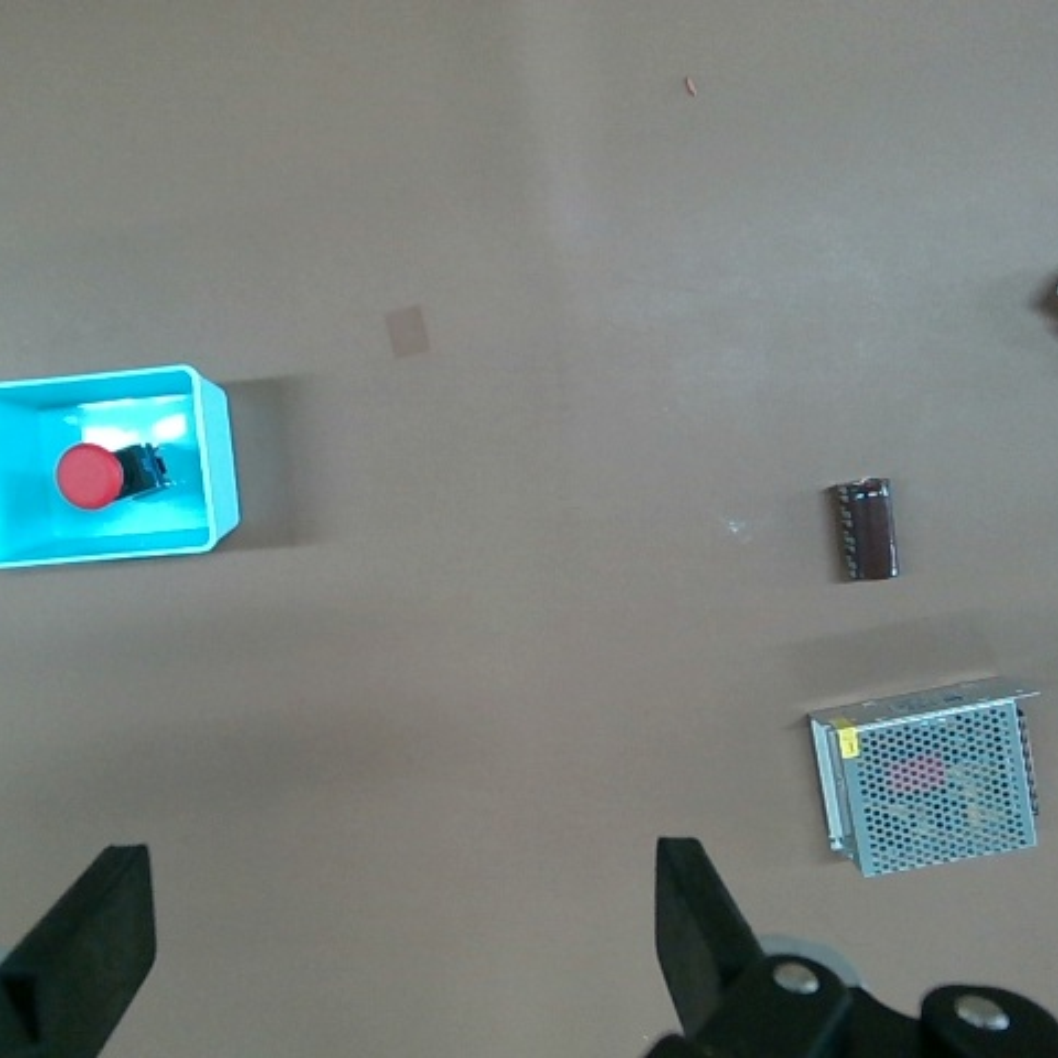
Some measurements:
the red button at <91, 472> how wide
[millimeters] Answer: 39
